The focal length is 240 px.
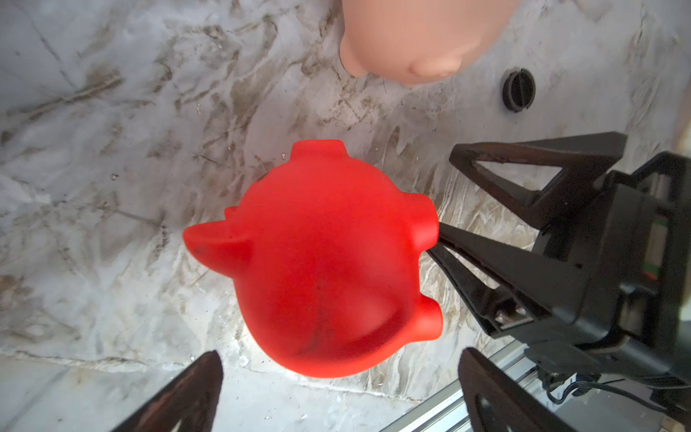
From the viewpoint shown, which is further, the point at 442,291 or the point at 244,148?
the point at 442,291

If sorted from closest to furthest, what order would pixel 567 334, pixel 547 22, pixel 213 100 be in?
pixel 567 334 < pixel 213 100 < pixel 547 22

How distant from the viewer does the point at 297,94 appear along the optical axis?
0.573ft

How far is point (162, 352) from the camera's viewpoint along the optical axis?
0.558ft

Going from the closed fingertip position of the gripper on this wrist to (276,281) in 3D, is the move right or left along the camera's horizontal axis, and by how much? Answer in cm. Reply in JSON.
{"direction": "left", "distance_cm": 2.6}

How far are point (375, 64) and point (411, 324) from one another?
144 mm

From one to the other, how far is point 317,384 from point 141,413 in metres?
0.177

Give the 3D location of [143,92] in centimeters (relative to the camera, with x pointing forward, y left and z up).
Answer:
(14.6, 11.9, 7.5)

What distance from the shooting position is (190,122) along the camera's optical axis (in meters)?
0.156

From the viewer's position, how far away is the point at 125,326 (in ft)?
0.527

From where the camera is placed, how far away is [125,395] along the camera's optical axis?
16.7 centimetres

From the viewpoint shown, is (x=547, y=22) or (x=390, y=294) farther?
(x=547, y=22)

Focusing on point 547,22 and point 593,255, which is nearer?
point 593,255

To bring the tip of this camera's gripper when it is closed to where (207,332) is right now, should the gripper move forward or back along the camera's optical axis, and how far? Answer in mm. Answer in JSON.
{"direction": "forward", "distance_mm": 83}

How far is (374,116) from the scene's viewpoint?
196 millimetres

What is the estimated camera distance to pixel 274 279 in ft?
0.321

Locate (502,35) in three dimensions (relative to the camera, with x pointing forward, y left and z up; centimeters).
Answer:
(22.4, -14.8, 16.3)

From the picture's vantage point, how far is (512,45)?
23.0 cm

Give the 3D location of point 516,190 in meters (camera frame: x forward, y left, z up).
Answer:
(0.169, -0.122, 0.022)

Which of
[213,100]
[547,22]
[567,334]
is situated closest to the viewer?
[567,334]

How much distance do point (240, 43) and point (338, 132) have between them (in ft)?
0.272

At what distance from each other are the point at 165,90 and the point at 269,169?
74mm

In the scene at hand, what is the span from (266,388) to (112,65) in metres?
0.231

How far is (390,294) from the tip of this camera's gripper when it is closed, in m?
0.031

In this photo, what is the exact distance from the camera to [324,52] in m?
0.177

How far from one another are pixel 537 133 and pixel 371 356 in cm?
28.6

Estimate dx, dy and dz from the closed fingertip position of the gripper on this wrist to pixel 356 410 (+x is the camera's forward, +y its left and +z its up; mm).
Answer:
(136, -15, -115)
